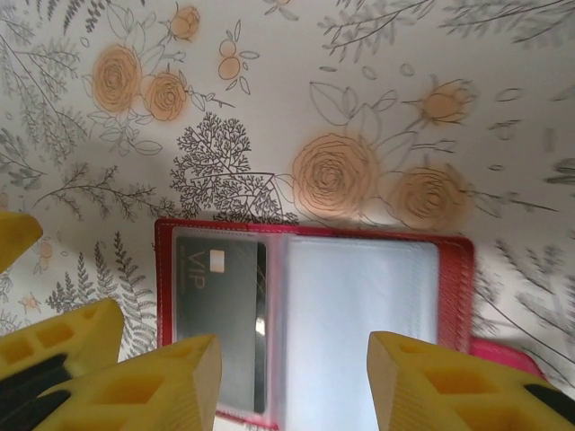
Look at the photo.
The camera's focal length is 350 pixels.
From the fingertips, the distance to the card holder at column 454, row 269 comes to 0.083 meters.
